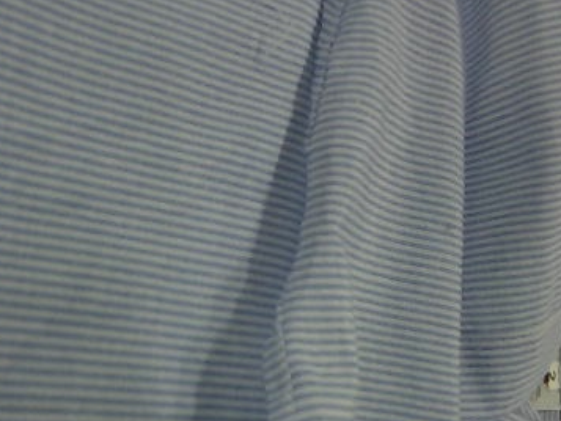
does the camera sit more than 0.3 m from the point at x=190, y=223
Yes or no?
no

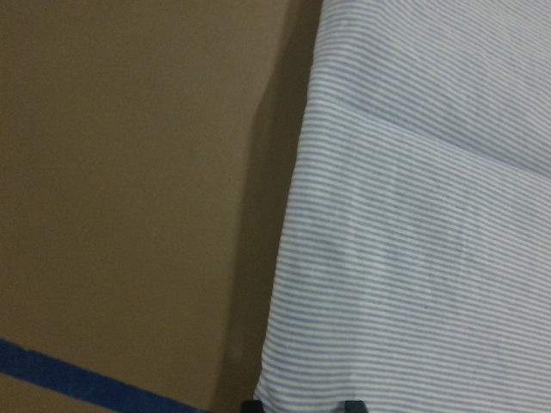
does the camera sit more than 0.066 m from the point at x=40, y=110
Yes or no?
yes

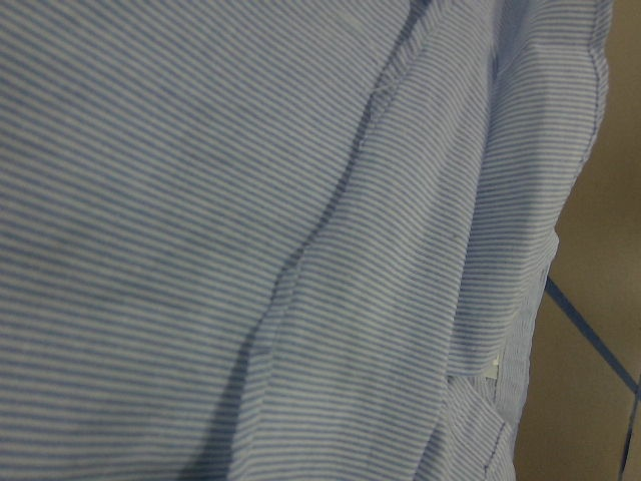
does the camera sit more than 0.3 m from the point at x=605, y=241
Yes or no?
yes

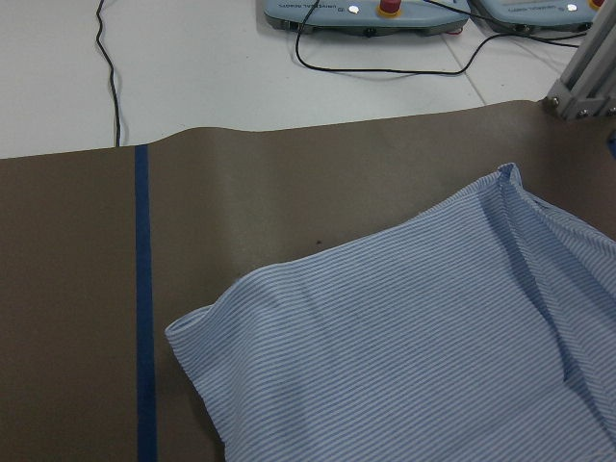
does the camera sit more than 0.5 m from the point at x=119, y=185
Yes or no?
no

